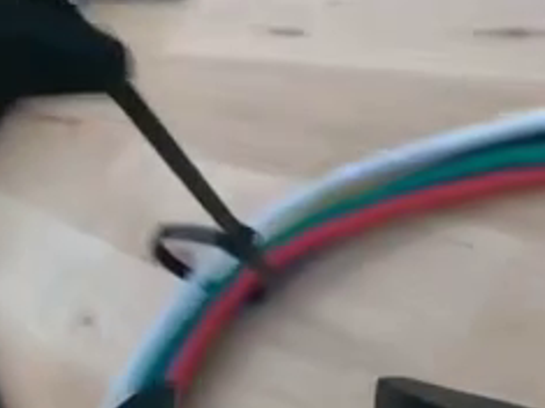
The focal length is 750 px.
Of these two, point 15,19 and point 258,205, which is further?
point 258,205

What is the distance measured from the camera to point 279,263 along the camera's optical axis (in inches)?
8.87

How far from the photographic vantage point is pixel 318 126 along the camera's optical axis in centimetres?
25.2

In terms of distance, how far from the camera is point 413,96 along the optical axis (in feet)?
0.768

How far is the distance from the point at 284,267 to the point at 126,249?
78mm

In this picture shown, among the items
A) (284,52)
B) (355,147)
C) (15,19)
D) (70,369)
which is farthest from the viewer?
(284,52)

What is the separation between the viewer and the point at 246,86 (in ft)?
0.944

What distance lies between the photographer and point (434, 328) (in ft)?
0.613

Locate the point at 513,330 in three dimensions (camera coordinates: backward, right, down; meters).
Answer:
(-0.175, 0.055, 0.029)

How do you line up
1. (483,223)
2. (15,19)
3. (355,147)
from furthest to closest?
1. (355,147)
2. (483,223)
3. (15,19)

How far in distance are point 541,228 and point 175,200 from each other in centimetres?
13.6

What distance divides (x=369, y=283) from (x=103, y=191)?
0.145 m

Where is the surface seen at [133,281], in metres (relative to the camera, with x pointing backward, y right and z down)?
(-0.266, -0.050, 0.028)

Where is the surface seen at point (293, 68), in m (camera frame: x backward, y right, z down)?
(-0.276, 0.007, -0.048)

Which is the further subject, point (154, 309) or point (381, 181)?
point (154, 309)

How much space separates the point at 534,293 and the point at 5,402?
0.642 ft

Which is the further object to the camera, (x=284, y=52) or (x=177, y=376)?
(x=284, y=52)

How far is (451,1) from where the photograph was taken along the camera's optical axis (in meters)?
0.247

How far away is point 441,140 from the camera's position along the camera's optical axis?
212 mm

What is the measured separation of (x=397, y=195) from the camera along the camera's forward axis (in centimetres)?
21.2

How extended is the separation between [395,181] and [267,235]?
0.135 ft

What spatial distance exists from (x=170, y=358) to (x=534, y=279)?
4.15 inches

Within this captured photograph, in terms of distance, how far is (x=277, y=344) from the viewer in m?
0.213
